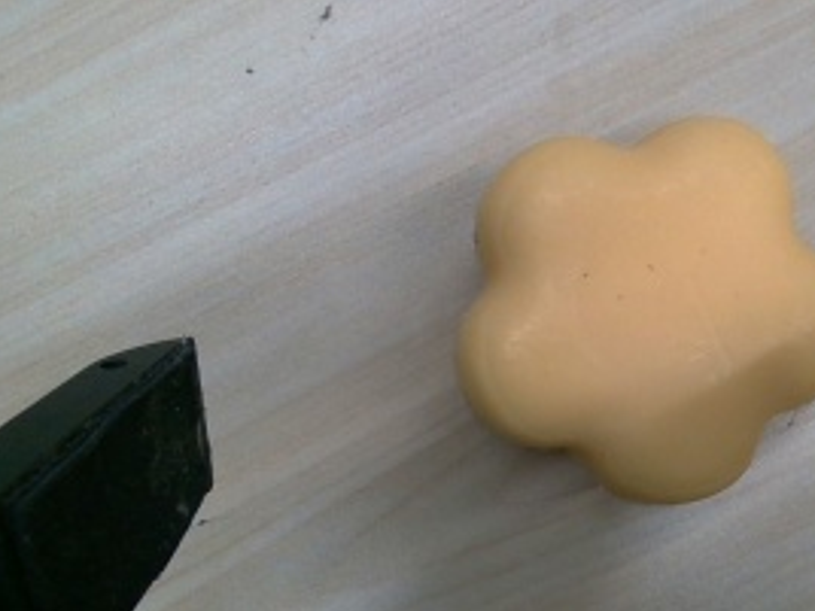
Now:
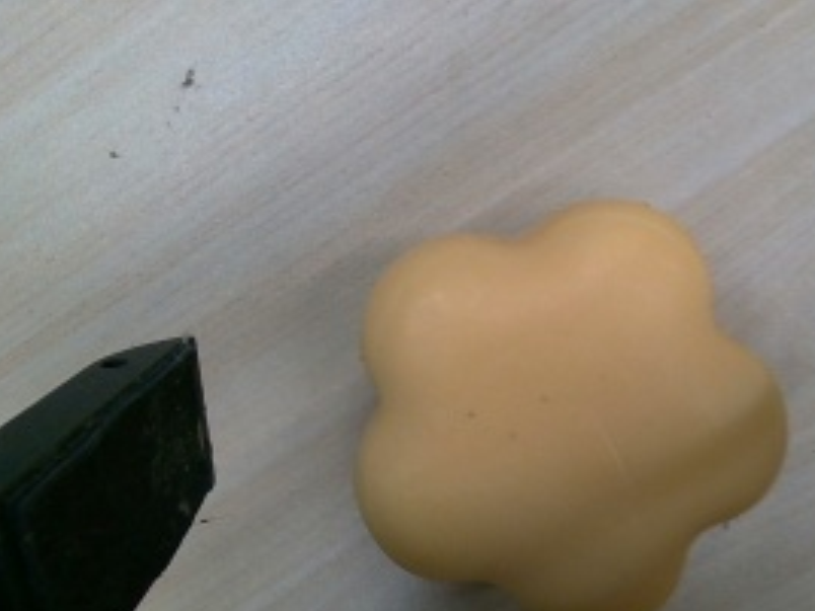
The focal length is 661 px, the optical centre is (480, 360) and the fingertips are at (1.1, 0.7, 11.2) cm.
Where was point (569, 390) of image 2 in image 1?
[668, 271]
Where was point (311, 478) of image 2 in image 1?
[393, 379]
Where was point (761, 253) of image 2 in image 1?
out of view
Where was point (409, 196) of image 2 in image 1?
[510, 131]
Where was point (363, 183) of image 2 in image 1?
[470, 117]
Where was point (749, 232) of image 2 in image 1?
[807, 190]
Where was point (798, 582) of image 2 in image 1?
out of view
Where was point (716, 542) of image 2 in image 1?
[769, 466]
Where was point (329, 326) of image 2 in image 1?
[424, 242]
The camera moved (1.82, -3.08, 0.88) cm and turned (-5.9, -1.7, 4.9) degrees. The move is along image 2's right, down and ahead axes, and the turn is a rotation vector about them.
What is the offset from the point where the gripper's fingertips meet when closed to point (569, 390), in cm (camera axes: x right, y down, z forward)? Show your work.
In image 1: (668, 271)
Lens distortion: small
Corrected for the turn = (668, 271) rotated by (5.9, 1.7, -4.9) degrees = (682, 182)
Parallax in y = 182 - 390 = -208 px
Pixels from centre = 182 - 360 = -178 px
Depth = (focal length · move down - pixels from centre · move ahead) / parallax = (661 · (-3.08) - (-178) · 0.88) / (-208) = (-2035.88 - (-156.64)) / (-208) = -1879.24 / (-208) = 9.0 cm
Right of the camera = (x - centre x) · depth / focal length = (569 - 480) · 9.0 / 661 = 1.2 cm
Down from the camera = (y - centre y) · depth / focal length = (390 - 360) · 9.0 / 661 = 0.4 cm
From the fingertips = (right, down, depth) - fingertips = (1.2, 0.4, 9.0) - (1.1, 0.7, 11.2) = (0.1, -0.3, -2.2) cm
If I closed now, would that point be between the fingertips? yes
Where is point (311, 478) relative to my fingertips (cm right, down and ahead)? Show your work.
In image 1: (393, 379)
Lens distortion: small
Corrected for the turn = (393, 379) rotated by (5.9, 1.7, -4.9) degrees = (412, 317)
Parallax in y = 317 - 478 = -161 px
Pixels from centre = 317 - 360 = -43 px
Depth = (focal length · move down - pixels from centre · move ahead) / parallax = (661 · (-3.08) - (-43) · 0.88) / (-161) = (-2035.88 - (-37.84)) / (-161) = -1998.04 / (-161) = 12.4 cm
Right of the camera = (x - centre x) · depth / focal length = (311 - 480) · 12.4 / 661 = -3.2 cm
Down from the camera = (y - centre y) · depth / focal length = (478 - 360) · 12.4 / 661 = 2.2 cm
From the fingertips = (right, down, depth) - fingertips = (-3.2, 2.2, 12.4) - (1.1, 0.7, 11.2) = (-4.3, 1.5, 1.2) cm
If I closed now, would that point be between the fingertips? no
